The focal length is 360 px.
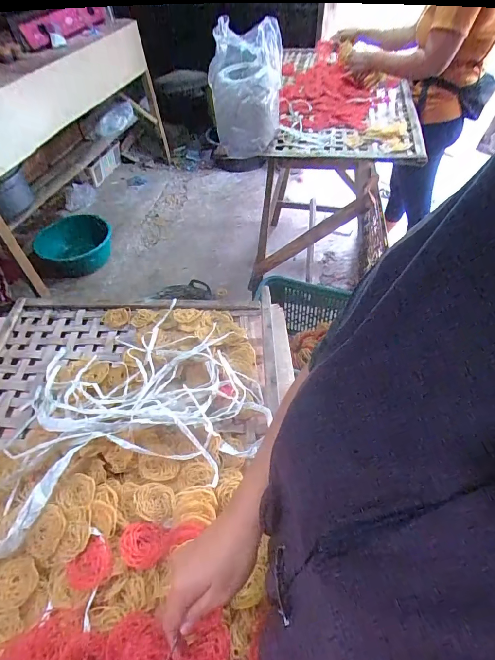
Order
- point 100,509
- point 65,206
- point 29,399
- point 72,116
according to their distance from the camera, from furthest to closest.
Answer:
1. point 65,206
2. point 72,116
3. point 29,399
4. point 100,509

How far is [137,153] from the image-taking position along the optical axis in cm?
235.0

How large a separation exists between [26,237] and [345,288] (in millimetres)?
1658

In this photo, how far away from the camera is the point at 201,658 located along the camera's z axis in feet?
1.44

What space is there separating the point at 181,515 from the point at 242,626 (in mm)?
154

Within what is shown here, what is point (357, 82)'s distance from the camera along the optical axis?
1.19 m

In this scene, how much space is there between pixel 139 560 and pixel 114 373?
0.34m

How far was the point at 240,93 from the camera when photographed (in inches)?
33.75

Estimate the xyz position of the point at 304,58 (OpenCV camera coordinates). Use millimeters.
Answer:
(217, -1034, 1384)

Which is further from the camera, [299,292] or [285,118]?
[299,292]

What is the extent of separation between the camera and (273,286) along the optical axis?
4.709 feet

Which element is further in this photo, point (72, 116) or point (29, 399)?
point (72, 116)

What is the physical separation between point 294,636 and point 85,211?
2.48m

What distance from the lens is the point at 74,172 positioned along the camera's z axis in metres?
2.07

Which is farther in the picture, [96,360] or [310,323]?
[310,323]

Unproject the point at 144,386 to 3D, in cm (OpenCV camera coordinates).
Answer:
(-18.7, 10.3, 66.2)

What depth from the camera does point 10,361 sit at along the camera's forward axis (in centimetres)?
76.5

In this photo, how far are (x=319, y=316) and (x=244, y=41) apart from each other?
951 millimetres

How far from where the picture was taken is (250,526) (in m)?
0.37

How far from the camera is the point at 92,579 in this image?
1.572ft

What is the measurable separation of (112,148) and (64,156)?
31.9 cm

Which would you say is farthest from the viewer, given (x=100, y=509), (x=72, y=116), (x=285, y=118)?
(x=72, y=116)

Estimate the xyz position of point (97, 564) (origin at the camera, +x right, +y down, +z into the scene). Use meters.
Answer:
(-0.202, 0.314, 0.489)
